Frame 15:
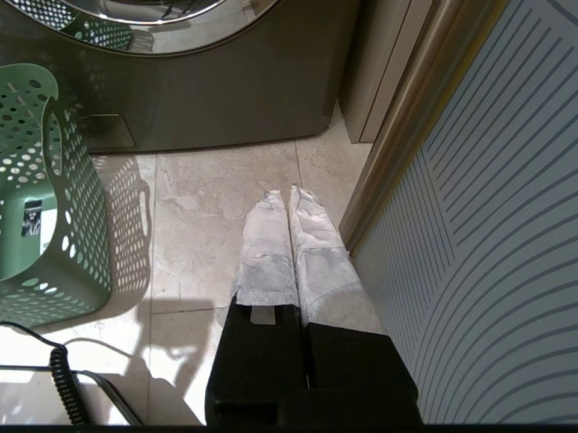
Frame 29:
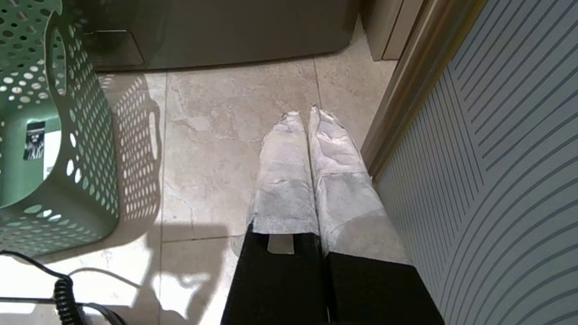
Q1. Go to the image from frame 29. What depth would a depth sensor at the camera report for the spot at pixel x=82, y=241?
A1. approx. 27.6 inches

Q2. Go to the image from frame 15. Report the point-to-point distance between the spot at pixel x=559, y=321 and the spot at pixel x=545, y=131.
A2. approx. 4.5 inches

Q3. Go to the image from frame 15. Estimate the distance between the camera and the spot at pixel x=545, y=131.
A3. approx. 9.7 inches

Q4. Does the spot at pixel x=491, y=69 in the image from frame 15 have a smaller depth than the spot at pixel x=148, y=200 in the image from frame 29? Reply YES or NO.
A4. YES

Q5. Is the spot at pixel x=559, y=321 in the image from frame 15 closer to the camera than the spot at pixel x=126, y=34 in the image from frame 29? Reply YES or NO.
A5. YES

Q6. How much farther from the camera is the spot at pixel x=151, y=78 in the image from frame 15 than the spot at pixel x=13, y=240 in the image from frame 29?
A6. 4.3 inches

